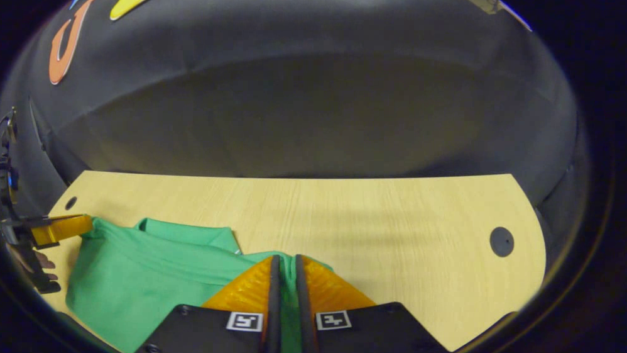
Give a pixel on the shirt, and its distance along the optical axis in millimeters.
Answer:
(145, 267), 141 millimeters

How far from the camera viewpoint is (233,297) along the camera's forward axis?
74 mm

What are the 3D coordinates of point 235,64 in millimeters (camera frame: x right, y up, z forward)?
(-71, 124, 157)

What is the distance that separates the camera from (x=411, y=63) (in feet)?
0.49

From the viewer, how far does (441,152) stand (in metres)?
0.23

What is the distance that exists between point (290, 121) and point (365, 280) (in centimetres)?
19.9

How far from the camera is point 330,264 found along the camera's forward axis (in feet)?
0.59

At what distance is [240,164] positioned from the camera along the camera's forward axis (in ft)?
0.87

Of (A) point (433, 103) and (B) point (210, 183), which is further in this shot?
(B) point (210, 183)

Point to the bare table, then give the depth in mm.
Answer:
(384, 223), 216 mm

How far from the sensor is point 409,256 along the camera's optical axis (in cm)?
17.9

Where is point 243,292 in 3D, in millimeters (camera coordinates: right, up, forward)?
(-32, -66, 80)

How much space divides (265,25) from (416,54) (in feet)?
0.47

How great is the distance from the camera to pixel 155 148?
0.24m

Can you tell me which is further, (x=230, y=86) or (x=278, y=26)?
(x=230, y=86)

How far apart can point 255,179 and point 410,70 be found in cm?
25.3

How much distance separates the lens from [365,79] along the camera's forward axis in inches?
6.64

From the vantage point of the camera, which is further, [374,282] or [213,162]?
[213,162]

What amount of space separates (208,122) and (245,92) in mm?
69
